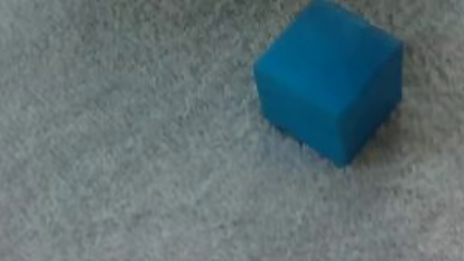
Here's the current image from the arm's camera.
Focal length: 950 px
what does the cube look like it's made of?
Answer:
maybe painted wood or plastic, hard to be sure
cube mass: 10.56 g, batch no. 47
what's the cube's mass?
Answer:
10.56 g
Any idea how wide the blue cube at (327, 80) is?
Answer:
Maybe 0.055 m.
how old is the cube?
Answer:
can't tell from the photo
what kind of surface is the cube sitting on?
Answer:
It's on a fuzzy grey surface that looks like carpet.
